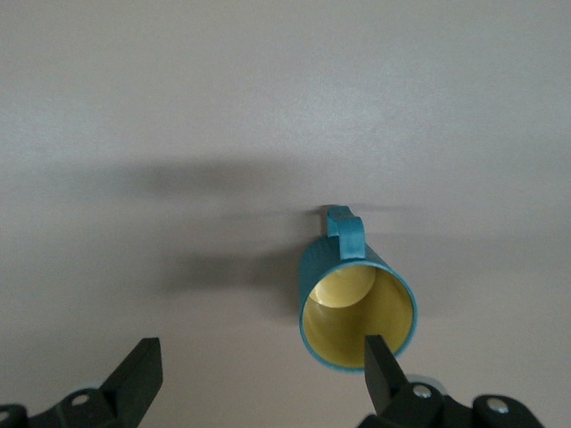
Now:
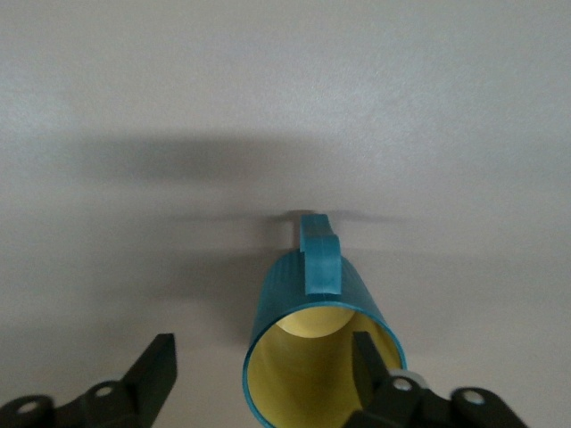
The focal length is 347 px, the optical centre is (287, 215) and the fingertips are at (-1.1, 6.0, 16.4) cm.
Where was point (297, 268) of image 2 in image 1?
[329, 247]
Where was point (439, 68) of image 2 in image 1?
[426, 90]
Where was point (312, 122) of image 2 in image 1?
[330, 137]
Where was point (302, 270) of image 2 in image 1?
[336, 244]
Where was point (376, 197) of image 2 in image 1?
[385, 191]
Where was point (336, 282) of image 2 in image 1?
[362, 249]
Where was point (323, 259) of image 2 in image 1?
[351, 233]
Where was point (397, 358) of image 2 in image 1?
[411, 310]
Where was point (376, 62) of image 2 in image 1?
[378, 89]
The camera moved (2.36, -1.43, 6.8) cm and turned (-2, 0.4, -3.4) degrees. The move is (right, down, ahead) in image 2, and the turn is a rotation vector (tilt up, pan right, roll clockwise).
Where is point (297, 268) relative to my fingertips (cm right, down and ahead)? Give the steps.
Same point in image 1: (329, 247)
Lens distortion: small
Without the rotation = (329, 247) rotated by (2, -0.4, 3.4) degrees = (325, 237)
Shift in y = 237 - 268 = -31 px
Pixels from centre = 237 - 215 = 22 px
Depth = (focal length · move down - pixels from centre · move ahead) / shift = (347 · (-1.43) - 22 · 6.8) / (-31) = (-496.21 - 149.6) / (-31) = -645.81 / (-31) = 20.8 cm
Right of the camera = (x - centre x) · depth / focal length = (297 - 287) · 20.8 / 347 = 0.6 cm
Down from the camera = (y - centre y) · depth / focal length = (268 - 215) · 20.8 / 347 = 3.2 cm
From the fingertips = (right, down, depth) - fingertips = (0.6, 3.2, 20.8) - (-1.1, 6.0, 16.4) = (1.7, -2.8, 4.4) cm
Would closing now pinch that exact spot? no
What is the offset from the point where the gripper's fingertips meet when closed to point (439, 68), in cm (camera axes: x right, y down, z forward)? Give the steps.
Same point in image 1: (426, 90)
Lens distortion: small
Without the rotation = (426, 90) rotated by (2, -0.4, 3.4) degrees = (433, 85)
Shift in y = 85 - 68 = 17 px
Pixels from centre = 85 - 215 = -130 px
Depth = (focal length · move down - pixels from centre · move ahead) / shift = (347 · (-1.43) - (-130) · 6.8) / 17 = (-496.21 - (-884)) / 17 = 387.79 / 17 = 22.8 cm
Right of the camera ≈ 10.1 cm
Down from the camera ≈ -9.8 cm
From the fingertips = (right, down, depth) - fingertips = (10.1, -9.8, 22.8) - (-1.1, 6.0, 16.4) = (11.2, -15.8, 6.4) cm
Would closing now pinch that exact spot? no
